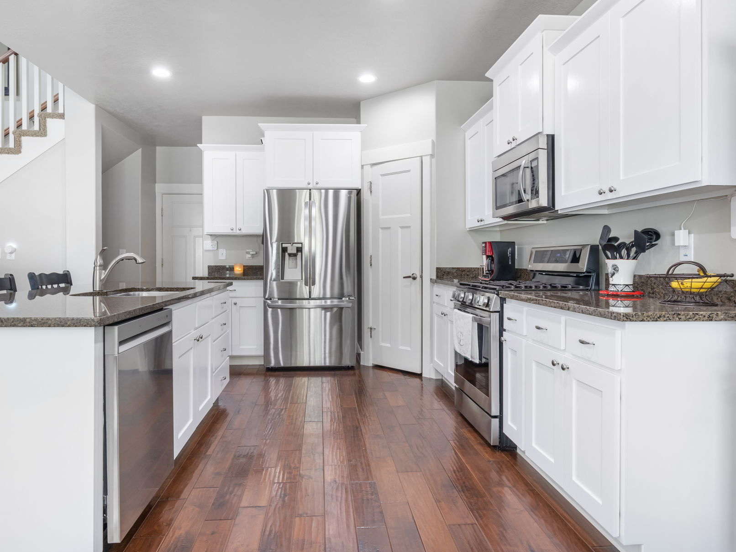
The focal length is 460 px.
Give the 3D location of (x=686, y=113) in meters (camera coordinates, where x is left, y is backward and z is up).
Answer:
(-1.09, -1.61, 0.56)

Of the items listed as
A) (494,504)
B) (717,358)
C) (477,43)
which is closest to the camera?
(717,358)

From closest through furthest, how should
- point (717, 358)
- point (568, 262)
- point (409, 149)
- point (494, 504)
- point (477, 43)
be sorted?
point (717, 358), point (494, 504), point (568, 262), point (477, 43), point (409, 149)

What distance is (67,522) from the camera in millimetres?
1452

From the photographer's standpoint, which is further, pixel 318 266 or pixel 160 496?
pixel 318 266

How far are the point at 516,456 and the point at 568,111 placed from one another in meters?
1.82

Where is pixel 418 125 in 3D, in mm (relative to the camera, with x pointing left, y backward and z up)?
(-471, -4360, 1432)

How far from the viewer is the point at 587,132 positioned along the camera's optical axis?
2.19m

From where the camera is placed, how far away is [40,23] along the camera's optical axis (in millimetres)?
3101

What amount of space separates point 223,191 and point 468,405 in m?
3.39

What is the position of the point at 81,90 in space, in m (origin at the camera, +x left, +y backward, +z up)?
(2.84, -4.41, 1.84)

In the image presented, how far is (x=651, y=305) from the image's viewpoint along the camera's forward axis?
173cm

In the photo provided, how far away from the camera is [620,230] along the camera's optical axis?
8.13ft

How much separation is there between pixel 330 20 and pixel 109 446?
9.58 ft

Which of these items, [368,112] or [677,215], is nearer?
[677,215]

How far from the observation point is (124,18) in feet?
10.0

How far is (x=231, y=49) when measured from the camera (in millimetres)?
3571

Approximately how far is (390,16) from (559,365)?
8.28 ft

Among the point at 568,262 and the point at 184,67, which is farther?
the point at 184,67

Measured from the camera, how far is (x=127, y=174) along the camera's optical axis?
20.0ft

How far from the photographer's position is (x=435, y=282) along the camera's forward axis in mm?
4002

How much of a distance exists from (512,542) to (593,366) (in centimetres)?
71

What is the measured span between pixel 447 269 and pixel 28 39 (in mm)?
3797
